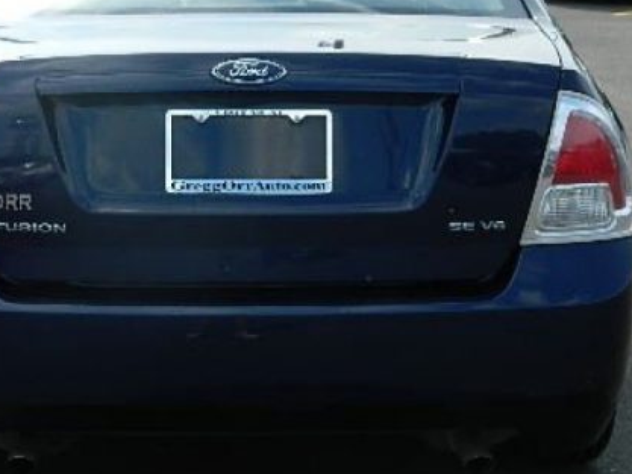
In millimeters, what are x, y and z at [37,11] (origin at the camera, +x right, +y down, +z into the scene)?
(-654, -530, 4254)

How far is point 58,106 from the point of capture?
376 centimetres

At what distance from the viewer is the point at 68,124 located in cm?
375

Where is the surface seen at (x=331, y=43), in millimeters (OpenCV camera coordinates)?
(33, -417, 3915)

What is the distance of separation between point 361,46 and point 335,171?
32 centimetres

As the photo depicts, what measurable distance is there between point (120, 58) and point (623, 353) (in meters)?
1.23

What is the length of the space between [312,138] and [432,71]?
301 mm

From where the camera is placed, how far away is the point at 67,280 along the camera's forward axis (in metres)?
3.72

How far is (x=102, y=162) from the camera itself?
12.2 ft

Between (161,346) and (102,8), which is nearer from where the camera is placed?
(161,346)

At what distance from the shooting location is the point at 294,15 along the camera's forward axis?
4242mm

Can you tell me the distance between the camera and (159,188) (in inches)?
146

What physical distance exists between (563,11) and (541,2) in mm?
12672

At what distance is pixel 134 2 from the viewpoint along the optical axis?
171 inches

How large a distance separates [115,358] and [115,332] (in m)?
0.05

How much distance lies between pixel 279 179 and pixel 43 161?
0.49 m

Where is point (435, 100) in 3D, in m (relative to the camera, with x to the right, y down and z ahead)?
(0.25, -0.28, 3.81)

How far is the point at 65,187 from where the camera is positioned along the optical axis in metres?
3.70

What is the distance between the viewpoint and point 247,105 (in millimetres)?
3739
